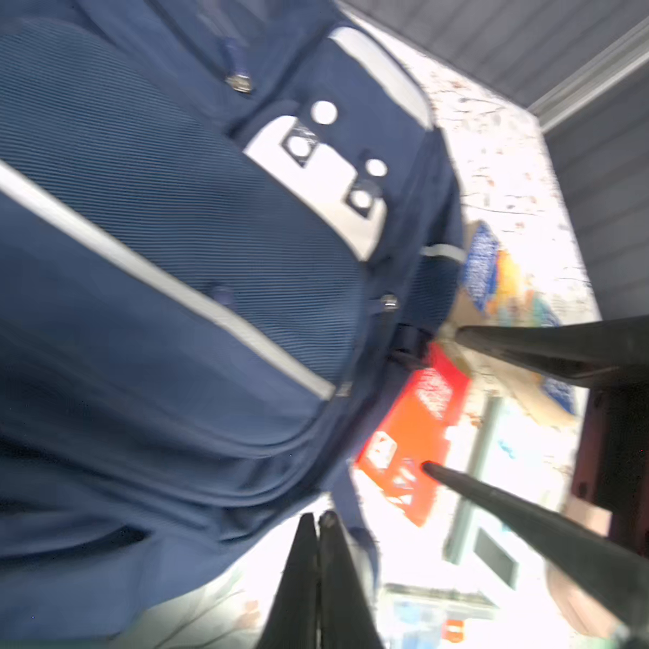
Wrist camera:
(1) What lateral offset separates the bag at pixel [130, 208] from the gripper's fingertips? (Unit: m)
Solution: I'd say 0.095 m to the left.
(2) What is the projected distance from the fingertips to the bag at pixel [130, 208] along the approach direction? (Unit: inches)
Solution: Still 5.3 in.
